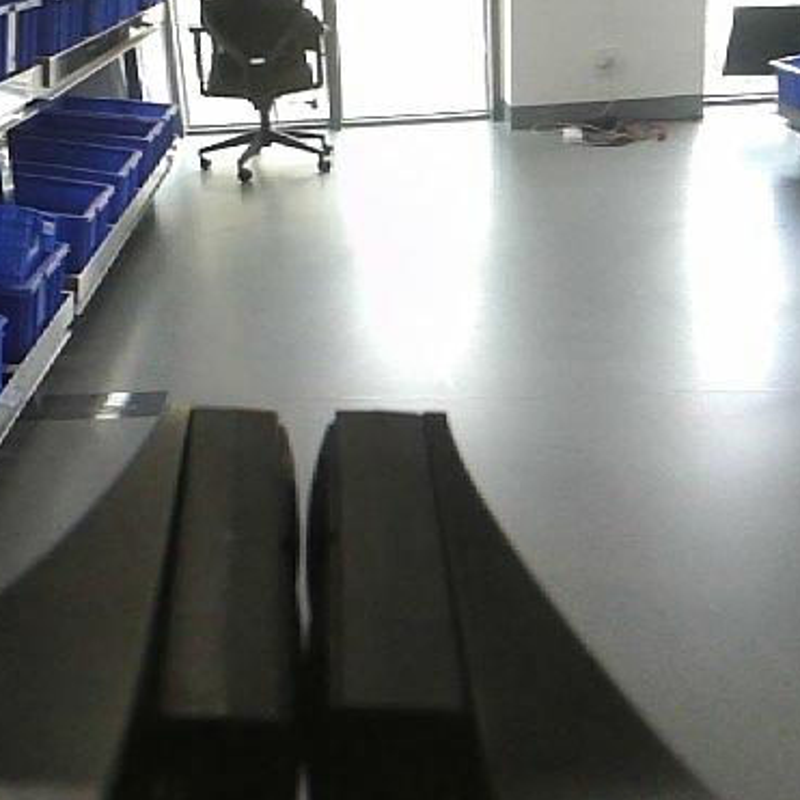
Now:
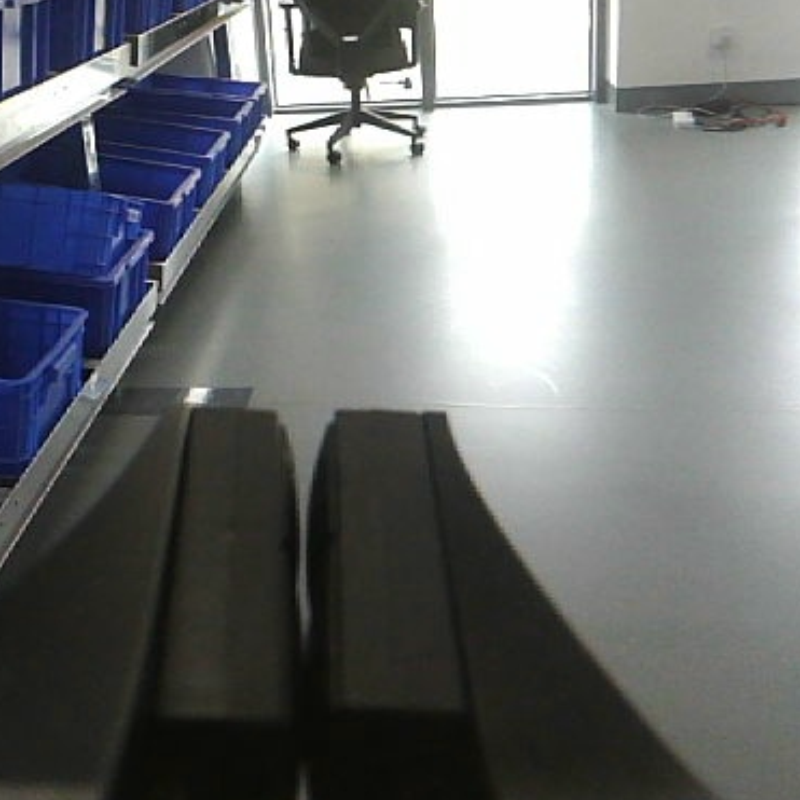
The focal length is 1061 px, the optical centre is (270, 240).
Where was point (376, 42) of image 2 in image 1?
[282, 64]
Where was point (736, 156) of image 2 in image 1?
[622, 168]
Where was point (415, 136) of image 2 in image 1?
[322, 154]
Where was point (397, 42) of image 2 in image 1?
[303, 64]
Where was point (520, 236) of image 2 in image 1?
[420, 244]
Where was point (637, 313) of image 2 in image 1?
[524, 311]
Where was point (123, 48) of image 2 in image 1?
[35, 70]
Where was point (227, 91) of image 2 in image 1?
[138, 112]
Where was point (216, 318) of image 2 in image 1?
[132, 328]
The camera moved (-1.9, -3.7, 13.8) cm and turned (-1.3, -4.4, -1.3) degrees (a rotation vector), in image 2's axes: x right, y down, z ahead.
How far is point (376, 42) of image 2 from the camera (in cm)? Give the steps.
In image 1: (282, 64)
Lens distortion: small
Without the rotation = (282, 64) rotated by (1.3, 4.4, 1.3) degrees = (368, 40)
Disparity in x = 368 - 376 = -8 px, too small to triangulate
Estimated depth ≈ 413.0 cm
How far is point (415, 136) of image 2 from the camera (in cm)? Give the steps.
In image 1: (322, 154)
Lens distortion: small
Without the rotation = (322, 154) rotated by (1.3, 4.4, 1.3) degrees = (407, 131)
Disparity in x = 407 - 415 = -8 px, too small to triangulate
Estimated depth ≈ 437.6 cm
